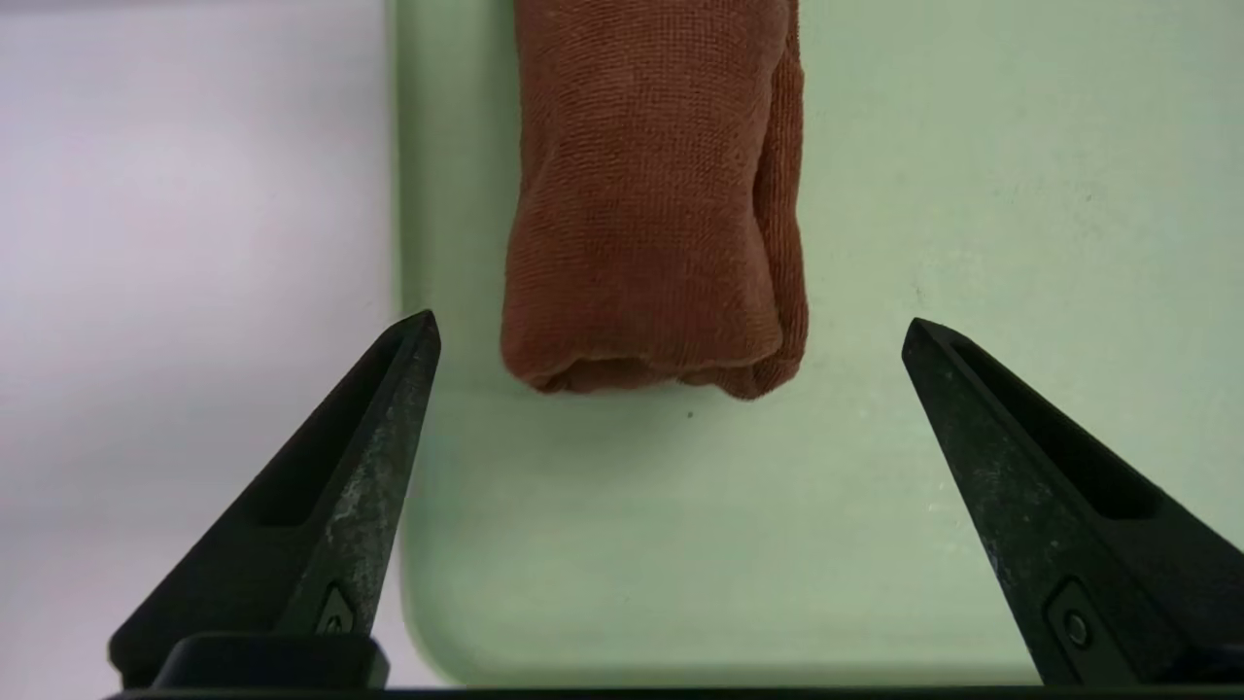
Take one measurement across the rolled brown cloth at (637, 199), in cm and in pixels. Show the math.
Real span ≈ 7.0 cm
Edge pixels: (519, 199), (796, 199)
Apparent span = 796 − 519 = 277 px
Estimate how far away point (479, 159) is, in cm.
19.8
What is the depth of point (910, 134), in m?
0.19
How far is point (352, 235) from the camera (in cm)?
20.3
